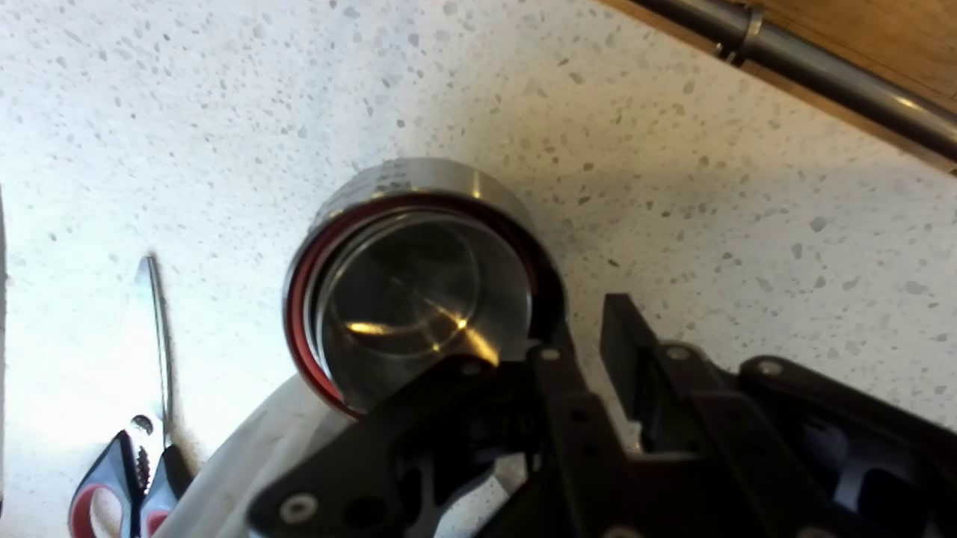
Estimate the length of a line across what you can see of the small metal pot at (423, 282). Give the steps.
True size ≈ 7.1 cm
Edges: (284, 319), (531, 233)
Size in the image = sqrt((531 - 284)^2 + (319 - 233)^2) = 262 px
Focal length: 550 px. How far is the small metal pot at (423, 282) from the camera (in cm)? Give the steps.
Depth = focal length * true size / size in the image = 550 * 7.1 / 262 = 14.9 cm
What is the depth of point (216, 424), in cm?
27.2
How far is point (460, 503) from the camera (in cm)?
25.7
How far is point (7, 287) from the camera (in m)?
0.268
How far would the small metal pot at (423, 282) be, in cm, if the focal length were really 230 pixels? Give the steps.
Depth = focal length * true size / size in the image = 230 * 7.1 / 262 = 6.2 cm
